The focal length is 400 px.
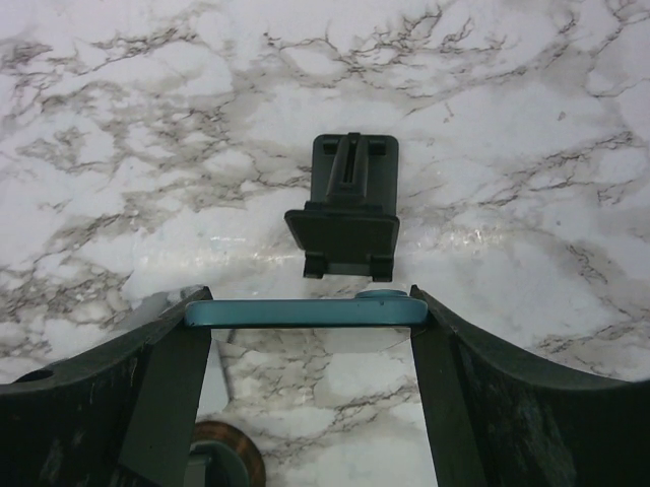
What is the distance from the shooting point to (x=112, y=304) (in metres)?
0.359

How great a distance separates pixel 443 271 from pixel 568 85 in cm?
17.7

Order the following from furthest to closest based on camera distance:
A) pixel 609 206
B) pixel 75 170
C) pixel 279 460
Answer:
pixel 75 170 > pixel 279 460 > pixel 609 206

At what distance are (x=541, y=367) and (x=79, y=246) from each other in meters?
0.395

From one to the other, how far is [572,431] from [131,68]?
16.35 inches

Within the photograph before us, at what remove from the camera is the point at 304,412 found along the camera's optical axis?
0.337 m

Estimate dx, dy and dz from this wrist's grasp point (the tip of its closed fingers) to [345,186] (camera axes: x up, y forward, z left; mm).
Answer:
(58, 111, -18)

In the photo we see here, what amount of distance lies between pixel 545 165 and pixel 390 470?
10.95 inches

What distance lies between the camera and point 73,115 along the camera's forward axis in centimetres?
36.5

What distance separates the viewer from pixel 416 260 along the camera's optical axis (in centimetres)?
32.6

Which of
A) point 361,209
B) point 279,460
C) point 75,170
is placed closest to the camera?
point 361,209

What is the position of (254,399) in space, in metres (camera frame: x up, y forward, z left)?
(-0.132, 0.343, 0.063)

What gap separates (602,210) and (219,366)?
33.5cm

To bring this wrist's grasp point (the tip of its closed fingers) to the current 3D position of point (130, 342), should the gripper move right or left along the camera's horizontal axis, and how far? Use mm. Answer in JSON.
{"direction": "left", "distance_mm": 42}

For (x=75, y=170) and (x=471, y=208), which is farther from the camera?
(x=75, y=170)

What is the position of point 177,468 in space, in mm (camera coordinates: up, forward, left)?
(-62, 110, 42)

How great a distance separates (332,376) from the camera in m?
0.334

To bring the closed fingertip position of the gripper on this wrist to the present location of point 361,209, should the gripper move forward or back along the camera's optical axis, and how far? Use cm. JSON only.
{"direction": "forward", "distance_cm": 8.6}

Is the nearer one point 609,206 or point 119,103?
point 609,206

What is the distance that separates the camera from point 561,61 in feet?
1.027

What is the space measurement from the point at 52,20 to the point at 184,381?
41.5 centimetres

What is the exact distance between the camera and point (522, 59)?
31.7 centimetres

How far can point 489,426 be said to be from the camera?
0.241 ft

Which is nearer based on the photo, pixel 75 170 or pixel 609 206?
pixel 609 206

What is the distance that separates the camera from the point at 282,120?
34.0 cm

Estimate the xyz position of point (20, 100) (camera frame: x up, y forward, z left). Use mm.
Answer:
(137, 372, 290)

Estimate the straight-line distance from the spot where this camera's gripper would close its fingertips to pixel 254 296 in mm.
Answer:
203
